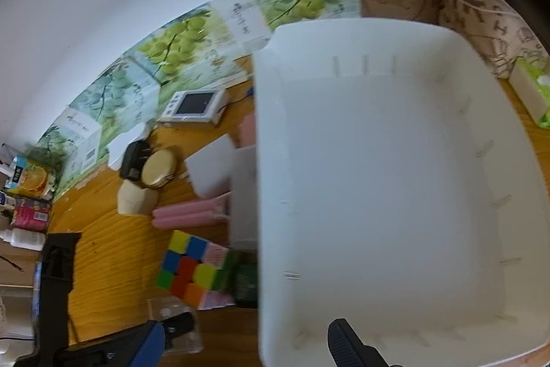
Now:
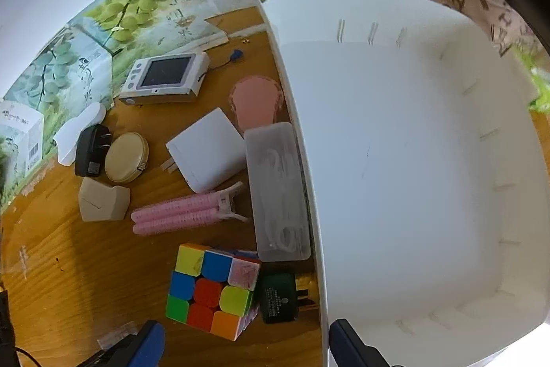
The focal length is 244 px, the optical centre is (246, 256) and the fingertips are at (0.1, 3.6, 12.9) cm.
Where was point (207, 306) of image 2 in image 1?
[184, 278]
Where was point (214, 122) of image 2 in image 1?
[219, 144]
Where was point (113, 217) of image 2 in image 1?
[141, 212]
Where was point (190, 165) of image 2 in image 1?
[198, 176]
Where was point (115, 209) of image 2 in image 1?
[143, 206]
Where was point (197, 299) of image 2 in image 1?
[179, 272]
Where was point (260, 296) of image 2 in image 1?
[234, 280]
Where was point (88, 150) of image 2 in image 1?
[131, 159]
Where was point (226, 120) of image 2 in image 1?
[230, 144]
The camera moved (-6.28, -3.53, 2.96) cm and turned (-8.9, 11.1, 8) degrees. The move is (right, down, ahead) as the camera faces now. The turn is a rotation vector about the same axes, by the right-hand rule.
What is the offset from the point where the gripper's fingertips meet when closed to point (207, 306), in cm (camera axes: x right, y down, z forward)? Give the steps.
Same point in image 1: (184, 278)
Lens distortion: small
Corrected for the turn = (184, 278) rotated by (8.9, -11.1, -8) degrees = (132, 253)
Shift in x = 132 - 207 = -75 px
Pixels from centre = 132 - 246 = -114 px
Depth = (focal length × move right - pixels from centre × move ahead) / shift = (244 × (-6.28) - (-114) × 2.96) / (-75) = (-1532.32 - (-337.44)) / (-75) = -1194.88 / (-75) = 15.9 cm
Right of the camera ≈ -2.7 cm
Down from the camera ≈ 3.3 cm
Offset = (right, down, depth) - fingertips = (-2.7, 3.3, 15.9) - (0.1, 3.6, 12.9) = (-2.8, -0.3, 3.0) cm
Between the fingers? no
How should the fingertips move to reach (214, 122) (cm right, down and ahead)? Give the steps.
Same point in image 1: (219, 144)
Lens distortion: significant, but it mostly cancels in the depth
Corrected for the turn = (219, 144) rotated by (8.9, -11.1, -8) degrees = (144, 96)
Shift in x = 144 - 214 = -70 px
Pixels from centre = 144 - 246 = -102 px
Depth = (focal length × move right - pixels from centre × move ahead) / shift = (244 × (-6.28) - (-102) × 2.96) / (-70) = (-1532.32 - (-301.92)) / (-70) = -1230.4 / (-70) = 17.6 cm
Right of the camera ≈ -2.7 cm
Down from the camera ≈ -11.0 cm
Offset = (right, down, depth) - fingertips = (-2.7, -11.0, 17.6) - (0.1, 3.6, 12.9) = (-2.8, -14.6, 4.7) cm
Between the fingers? no
